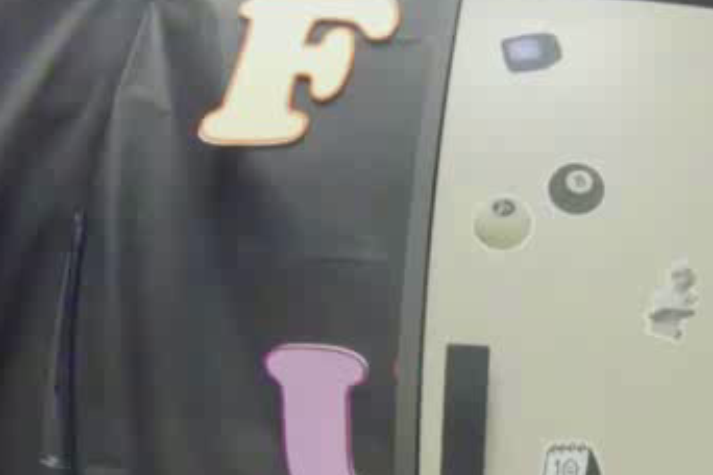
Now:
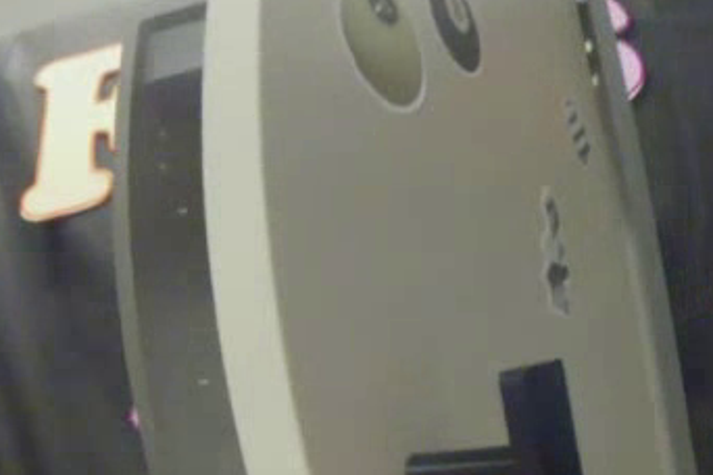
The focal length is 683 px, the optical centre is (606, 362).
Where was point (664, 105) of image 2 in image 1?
out of view
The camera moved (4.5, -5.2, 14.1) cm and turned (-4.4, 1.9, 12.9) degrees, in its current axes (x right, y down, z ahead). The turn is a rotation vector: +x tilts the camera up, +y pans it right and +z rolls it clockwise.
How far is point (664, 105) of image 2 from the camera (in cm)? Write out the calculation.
Match in image 1: out of view, so can't triangulate
Depth ≈ 92.1 cm
